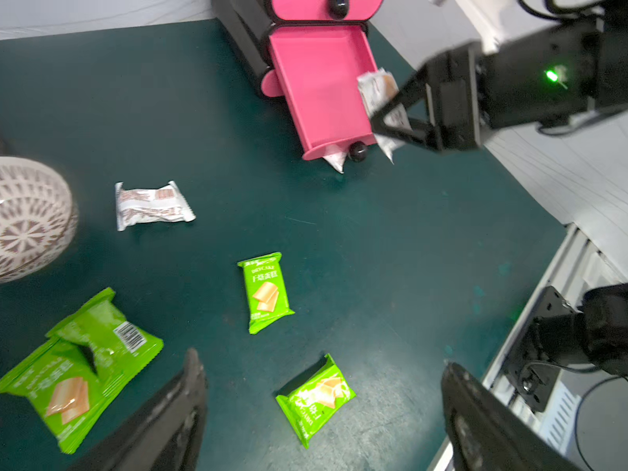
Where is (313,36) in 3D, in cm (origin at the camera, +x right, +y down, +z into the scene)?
(0.0, -27.9, 38.6)

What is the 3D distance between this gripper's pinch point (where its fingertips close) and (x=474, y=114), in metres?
0.19

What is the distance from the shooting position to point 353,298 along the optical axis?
0.35 meters

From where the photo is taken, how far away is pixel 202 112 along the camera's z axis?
0.40 m

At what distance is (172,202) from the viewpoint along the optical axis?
317mm

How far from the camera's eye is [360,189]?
422 millimetres

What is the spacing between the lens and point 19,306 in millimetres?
260

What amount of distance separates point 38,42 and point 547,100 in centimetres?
59.2

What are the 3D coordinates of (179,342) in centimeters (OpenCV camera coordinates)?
(-13.7, 10.2, 28.1)

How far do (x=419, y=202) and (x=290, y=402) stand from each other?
340 mm

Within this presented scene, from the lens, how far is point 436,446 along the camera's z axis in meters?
0.30

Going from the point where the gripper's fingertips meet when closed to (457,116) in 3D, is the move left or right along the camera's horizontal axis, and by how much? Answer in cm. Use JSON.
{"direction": "right", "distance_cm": 10.0}

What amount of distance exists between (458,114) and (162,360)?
33.3 centimetres

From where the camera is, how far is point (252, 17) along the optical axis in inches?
14.52

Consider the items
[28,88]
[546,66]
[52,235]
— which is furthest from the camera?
[28,88]

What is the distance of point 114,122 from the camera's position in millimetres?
355

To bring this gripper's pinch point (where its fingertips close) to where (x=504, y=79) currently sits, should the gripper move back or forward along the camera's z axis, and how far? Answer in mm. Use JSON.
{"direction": "forward", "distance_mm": 74}

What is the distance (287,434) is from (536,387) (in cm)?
34.7

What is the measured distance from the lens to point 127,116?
36.3 cm

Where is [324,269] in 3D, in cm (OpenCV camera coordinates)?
(1.4, 4.2, 35.3)

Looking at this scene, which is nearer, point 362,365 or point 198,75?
point 362,365

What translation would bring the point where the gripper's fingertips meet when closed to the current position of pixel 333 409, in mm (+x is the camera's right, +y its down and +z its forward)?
(16, 120, 180)

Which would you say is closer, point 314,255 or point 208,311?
point 208,311

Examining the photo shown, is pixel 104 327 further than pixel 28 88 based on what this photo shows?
No

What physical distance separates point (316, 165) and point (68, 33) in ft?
1.32

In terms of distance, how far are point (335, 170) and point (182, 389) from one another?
37.6 centimetres

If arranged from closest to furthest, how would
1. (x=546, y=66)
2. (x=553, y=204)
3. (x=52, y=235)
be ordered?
(x=546, y=66) < (x=52, y=235) < (x=553, y=204)
